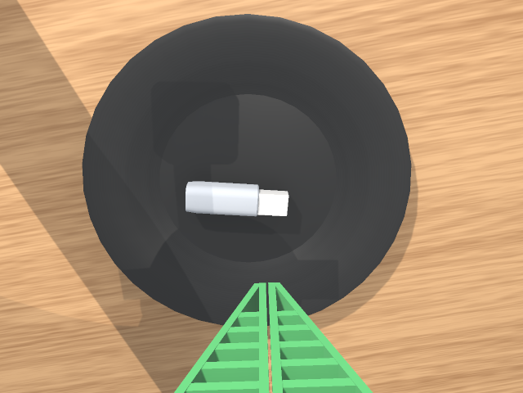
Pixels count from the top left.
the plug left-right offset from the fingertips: 1.6 cm left
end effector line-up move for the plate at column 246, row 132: 1.0 cm left, 3.0 cm up
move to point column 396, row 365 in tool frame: 9.4 cm right, 13.8 cm down, 11.5 cm forward
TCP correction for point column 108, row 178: 8.6 cm left, 0.7 cm up
